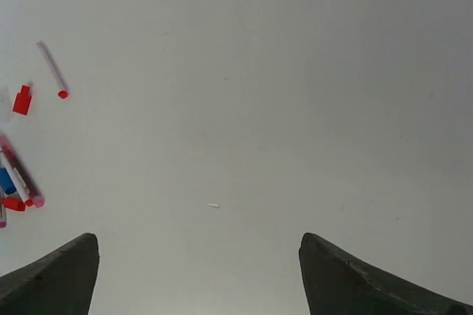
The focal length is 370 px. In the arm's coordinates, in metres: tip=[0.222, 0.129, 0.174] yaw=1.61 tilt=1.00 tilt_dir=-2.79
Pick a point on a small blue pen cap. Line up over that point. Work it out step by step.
Small blue pen cap: at (3, 177)
Where the gripper would land: (289, 222)
Gap right in the picture ≈ -0.337 m
Gap up in the picture ≈ 0.050 m
Picture right, in the arm's axes = (cos(yaw), sin(yaw)) = (cos(1.61), sin(1.61)) = (-0.039, 0.999)
Picture up, in the arm's axes = (-sin(yaw), cos(yaw)) = (-0.999, -0.039)
Move = gap right × picture right + gap up × picture up = -0.337 × (-0.039, 0.999) + 0.050 × (-0.999, -0.039) = (-0.037, -0.339) m
New position = tip + move = (0.222, 0.129) + (-0.037, -0.339) = (0.185, -0.210) m
Length of the move = √((-0.037)² + (-0.339)²) = 0.341 m
Lined up before the move (within 0.02 m)? 0.341 ≥ 0.02, so no
